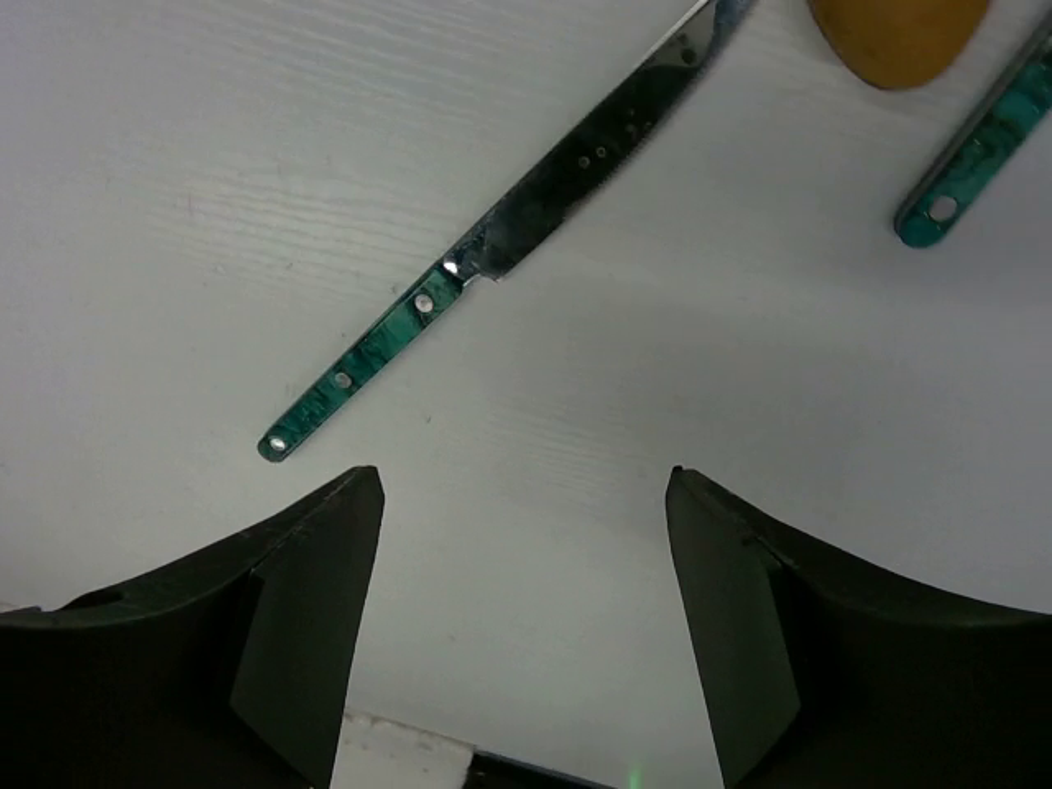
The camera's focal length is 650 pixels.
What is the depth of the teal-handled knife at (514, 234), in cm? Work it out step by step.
Real size ≈ 1.7 cm
Endpoints: (490, 210), (530, 251)
Size in pixels = √((530 - 490)² + (251 - 210)²) = 57 px
Depth = focal length × real size / size in pixels = 650 × 1.7 / 57 = 19.4 cm
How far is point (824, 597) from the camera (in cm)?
7.3
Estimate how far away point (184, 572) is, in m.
0.085
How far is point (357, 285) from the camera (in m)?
0.213
